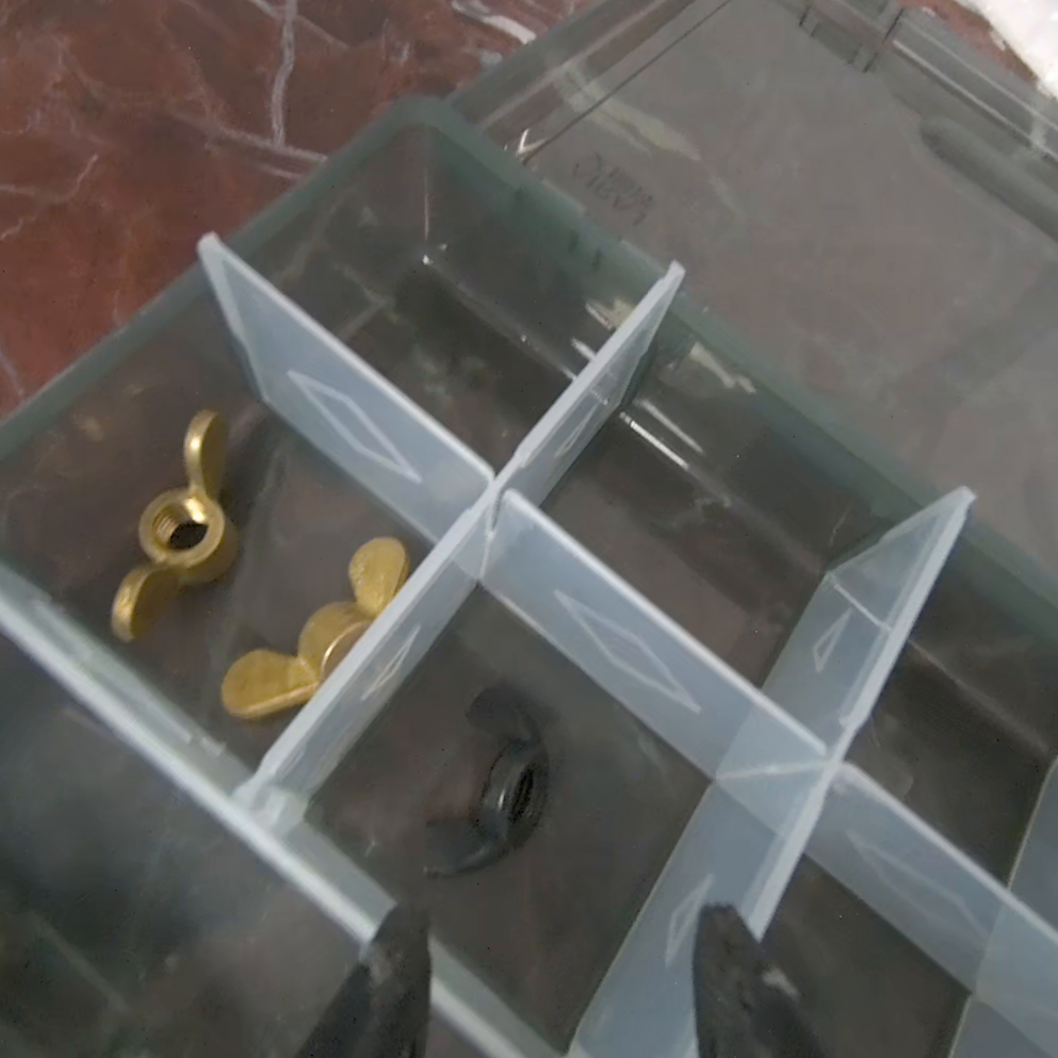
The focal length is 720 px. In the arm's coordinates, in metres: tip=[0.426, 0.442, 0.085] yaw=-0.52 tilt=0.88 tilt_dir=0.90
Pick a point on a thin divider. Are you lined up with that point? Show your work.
Thin divider: at (380, 661)
Where the gripper would land if lowered straight down: (493, 910)
Offset right in the image ≈ -0.025 m
Offset up in the image ≈ 0.039 m
Image right, in the arm's axes = (cos(yaw), sin(yaw)) = (cos(-0.52), sin(-0.52)) = (0.868, -0.497)
Image up, in the arm's axes = (-sin(yaw), cos(yaw)) = (0.497, 0.868)
Move = offset right × image right + offset up × image up = -0.025 × (0.868, -0.497) + 0.039 × (0.497, 0.868) = (-0.002, 0.046) m
New position = tip + move = (0.426, 0.442) + (-0.002, 0.046) = (0.424, 0.488) m
Distance to move = √((-0.002)² + 0.046²) = 0.046 m
Lined up (within 0.02 m)? 0.046 ≥ 0.02, so no
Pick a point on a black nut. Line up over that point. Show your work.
Black nut: at (503, 799)
Where the gripper would land if lowered straight down: (493, 910)
Offset right in the image ≈ 0.002 m
Offset up in the image ≈ 0.021 m
Image right, in the arm's axes = (cos(yaw), sin(yaw)) = (cos(-0.52), sin(-0.52)) = (0.868, -0.497)
Image up, in the arm's axes = (-sin(yaw), cos(yaw)) = (0.497, 0.868)
Move = offset right × image right + offset up × image up = 0.002 × (0.868, -0.497) + 0.021 × (0.497, 0.868) = (0.012, 0.017) m
New position = tip + move = (0.426, 0.442) + (0.012, 0.017) = (0.438, 0.459) m
Distance to move = √(0.012² + 0.017²) = 0.021 m
Lined up to begin with (within 0.02 m)? 0.021 ≥ 0.02, so no
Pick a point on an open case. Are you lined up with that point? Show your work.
Open case: at (673, 504)
Where the gripper would land if lowered straight down: (493, 910)
Offset right in the image ≈ 0.048 m
Offset up in the image ≈ 0.092 m
Image right, in the arm's axes = (cos(yaw), sin(yaw)) = (cos(-0.52), sin(-0.52)) = (0.868, -0.497)
Image up, in the arm's axes = (-sin(yaw), cos(yaw)) = (0.497, 0.868)
Move = offset right × image right + offset up × image up = 0.048 × (0.868, -0.497) + 0.092 × (0.497, 0.868) = (0.087, 0.056) m
New position = tip + move = (0.426, 0.442) + (0.087, 0.056) = (0.513, 0.498) m
Distance to move = √(0.087² + 0.056²) = 0.103 m
Lined up (within 0.02 m)? 0.103 ≥ 0.02, so no
